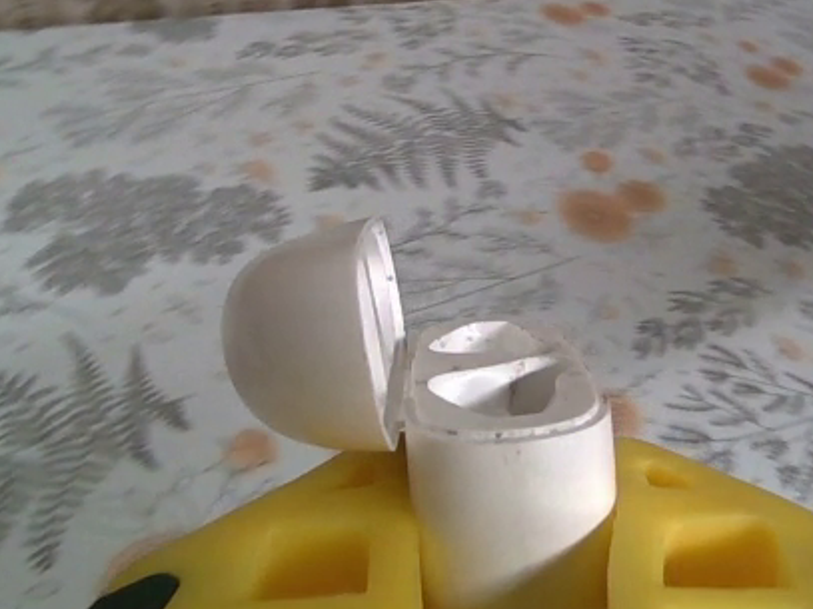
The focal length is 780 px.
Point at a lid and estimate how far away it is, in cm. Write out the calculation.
Location: (312, 330)
Edges: (313, 234), (313, 442)
Size in pixels = 442 - 234 = 208 px
Actual size ≈ 2.0 cm
Depth = focal length × actual size / size in pixels = 780 × 2.0 / 208 = 7.5 cm
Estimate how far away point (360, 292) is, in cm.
7.2
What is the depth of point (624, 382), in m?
0.367
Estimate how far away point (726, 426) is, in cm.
36.0
